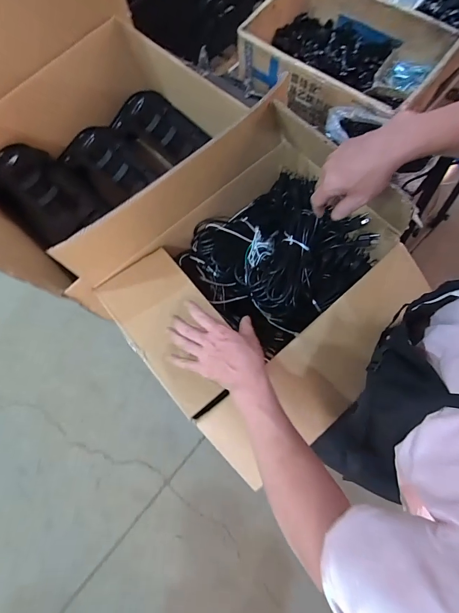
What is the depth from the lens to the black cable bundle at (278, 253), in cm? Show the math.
Edge pixels: (233, 328), (360, 214)
Actual span across the line of sight: about 39.1 cm
Apparent span = sqrt((360 - 233)^2 + (328 - 214)^2) = 171 px
Focal length: about 340 px
Depth = focal length * actual span / apparent span = 340 * 39.1 / 171 = 77.7 cm
